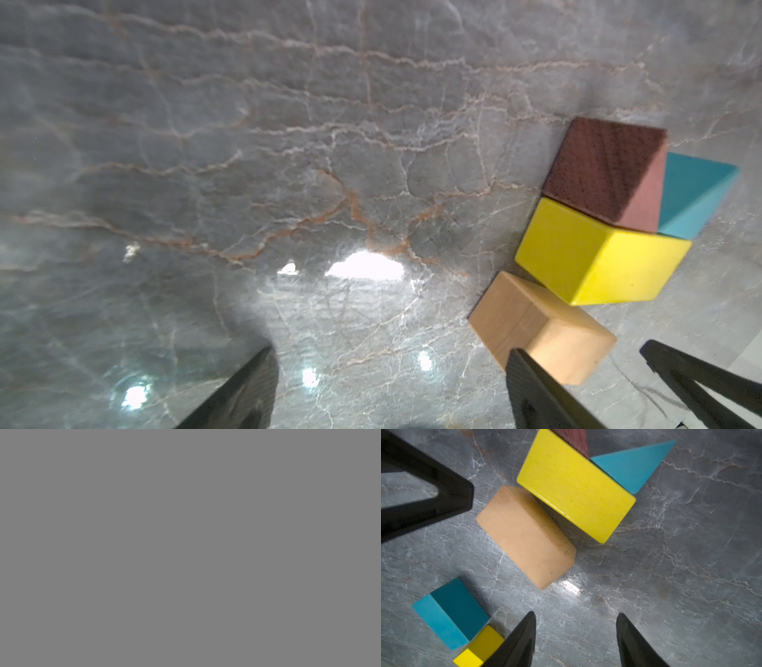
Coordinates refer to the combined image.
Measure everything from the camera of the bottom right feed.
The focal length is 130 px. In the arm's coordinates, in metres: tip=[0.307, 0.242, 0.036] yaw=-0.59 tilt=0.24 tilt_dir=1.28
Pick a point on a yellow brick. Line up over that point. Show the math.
Yellow brick: at (574, 484)
Going straight down, the gripper lands at: (576, 596)
Offset right in the image ≈ 0.000 m
Offset up in the image ≈ 0.084 m
Image right, in the arm's axes = (cos(yaw), sin(yaw)) = (cos(-0.59), sin(-0.59)) = (0.831, -0.556)
Image up, in the arm's axes = (-sin(yaw), cos(yaw)) = (0.556, 0.831)
Move = offset right * image right + offset up * image up = 0.000 * (0.831, -0.556) + 0.084 * (0.556, 0.831) = (0.047, 0.070) m
Goal = tip + move = (0.307, 0.242) + (0.047, 0.070) = (0.354, 0.312) m
Length of the move = sqrt(0.047^2 + 0.070^2) = 0.084 m
Lined up before the move (within 0.02 m)? 0.084 >= 0.02, so no
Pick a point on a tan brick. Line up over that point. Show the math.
Tan brick: at (525, 536)
Going straight down, the gripper lands at: (576, 596)
Offset right in the image ≈ -0.030 m
Offset up in the image ≈ 0.057 m
Image right, in the arm's axes = (cos(yaw), sin(yaw)) = (cos(-0.59), sin(-0.59)) = (0.831, -0.556)
Image up, in the arm's axes = (-sin(yaw), cos(yaw)) = (0.556, 0.831)
Move = offset right * image right + offset up * image up = -0.030 * (0.831, -0.556) + 0.057 * (0.556, 0.831) = (0.007, 0.064) m
Goal = tip + move = (0.307, 0.242) + (0.007, 0.064) = (0.314, 0.306) m
Length of the move = sqrt(0.007^2 + 0.064^2) = 0.064 m
Lined up before the move (within 0.02 m)? 0.064 >= 0.02, so no
